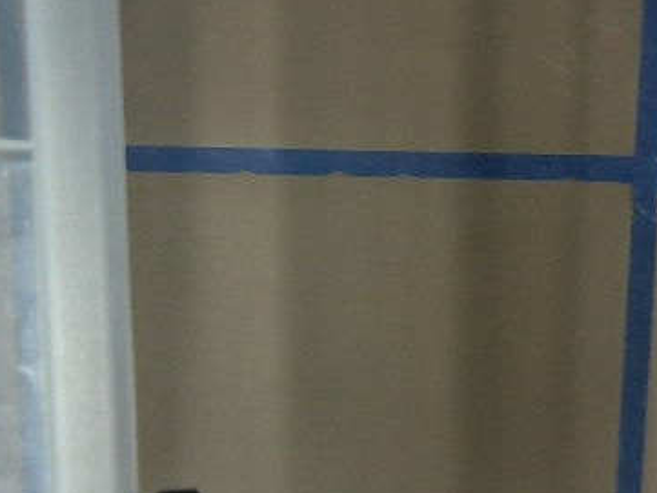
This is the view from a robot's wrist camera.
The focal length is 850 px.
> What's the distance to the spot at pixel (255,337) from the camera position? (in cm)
Approximately 33.6 centimetres
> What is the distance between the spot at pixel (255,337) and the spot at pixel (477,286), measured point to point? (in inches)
Approximately 3.5 inches
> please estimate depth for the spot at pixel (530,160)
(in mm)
Approximately 309 millimetres
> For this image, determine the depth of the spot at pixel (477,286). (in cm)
Approximately 32.1 centimetres
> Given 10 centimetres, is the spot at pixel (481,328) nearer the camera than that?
No
